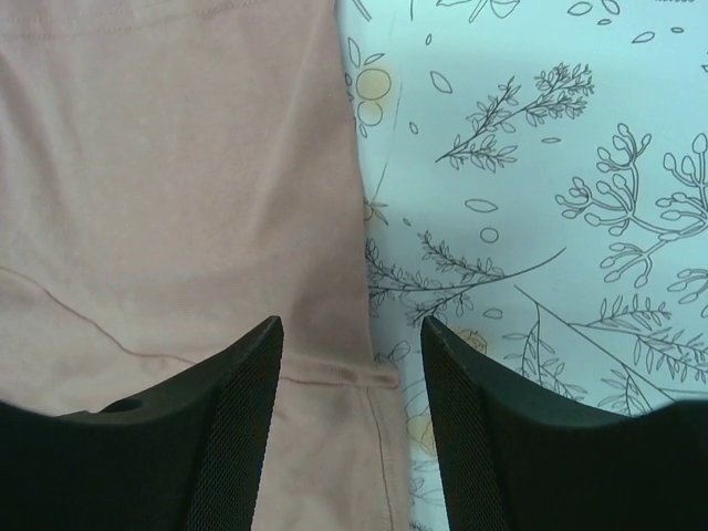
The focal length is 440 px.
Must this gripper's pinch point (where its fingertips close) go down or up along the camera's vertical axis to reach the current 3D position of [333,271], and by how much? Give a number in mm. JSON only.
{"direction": "up", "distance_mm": 19}

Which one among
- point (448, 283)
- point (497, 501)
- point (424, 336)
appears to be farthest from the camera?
point (448, 283)

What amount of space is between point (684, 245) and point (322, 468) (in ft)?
0.564

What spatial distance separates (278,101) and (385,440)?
0.148 m

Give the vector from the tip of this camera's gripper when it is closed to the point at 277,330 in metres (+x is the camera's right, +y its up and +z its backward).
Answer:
(-0.023, 0.000, 0.011)

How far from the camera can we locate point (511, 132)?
15.0 centimetres

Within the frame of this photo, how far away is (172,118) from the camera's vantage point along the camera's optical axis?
0.178m

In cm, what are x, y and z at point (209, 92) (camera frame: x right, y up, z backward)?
(-5.8, 7.1, -17.2)

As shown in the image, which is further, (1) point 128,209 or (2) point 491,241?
(1) point 128,209

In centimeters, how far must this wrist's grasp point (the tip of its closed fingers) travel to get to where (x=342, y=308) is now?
3.2

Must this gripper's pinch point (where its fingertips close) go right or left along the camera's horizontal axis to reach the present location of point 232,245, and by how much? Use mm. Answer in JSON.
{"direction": "left", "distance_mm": 50}

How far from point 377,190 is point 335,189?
0.65 inches

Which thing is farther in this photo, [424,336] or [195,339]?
[195,339]

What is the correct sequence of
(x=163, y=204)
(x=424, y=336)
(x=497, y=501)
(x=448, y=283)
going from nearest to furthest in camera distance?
(x=497, y=501), (x=424, y=336), (x=448, y=283), (x=163, y=204)

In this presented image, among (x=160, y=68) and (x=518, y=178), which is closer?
(x=518, y=178)

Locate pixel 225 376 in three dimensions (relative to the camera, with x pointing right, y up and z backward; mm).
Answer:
(-27, -22, -91)

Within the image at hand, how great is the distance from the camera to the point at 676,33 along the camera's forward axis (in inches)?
5.19

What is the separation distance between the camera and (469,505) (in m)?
0.086

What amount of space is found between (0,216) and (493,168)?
0.232 meters

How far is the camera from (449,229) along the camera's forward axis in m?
0.163

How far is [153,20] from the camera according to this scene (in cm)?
17.0

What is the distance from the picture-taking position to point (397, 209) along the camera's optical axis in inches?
6.52

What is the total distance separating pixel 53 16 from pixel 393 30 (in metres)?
0.144

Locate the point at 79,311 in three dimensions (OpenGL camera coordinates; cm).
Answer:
(-13.7, -2.0, -21.5)

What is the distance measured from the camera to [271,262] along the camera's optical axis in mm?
183

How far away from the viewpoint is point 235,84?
0.169 meters

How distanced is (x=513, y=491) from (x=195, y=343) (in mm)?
171
